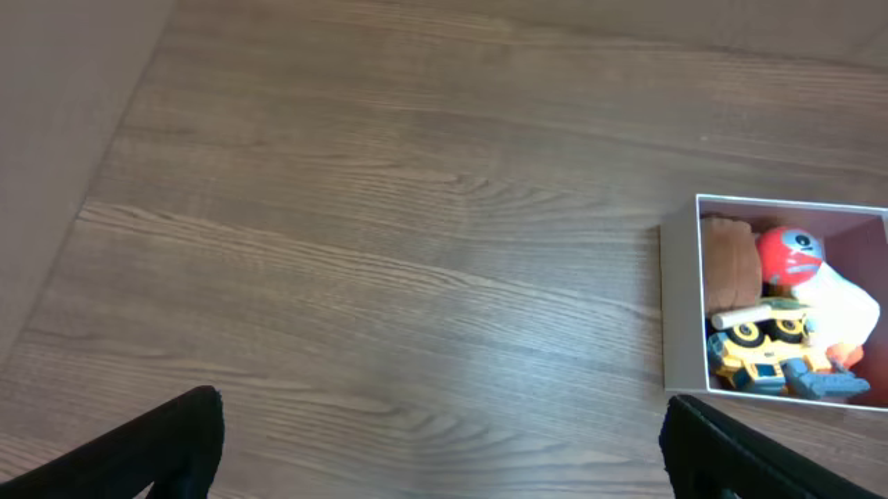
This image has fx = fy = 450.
Is a finger opening of 24 millimeters too small for the brown plush? Yes
Toward the brown plush @ (731,264), how far does the red ball @ (791,250) need to go in each camera direction: left/right, up/down, forward/back? 52 millimeters to the left; 14 millimeters down; 11 millimeters forward
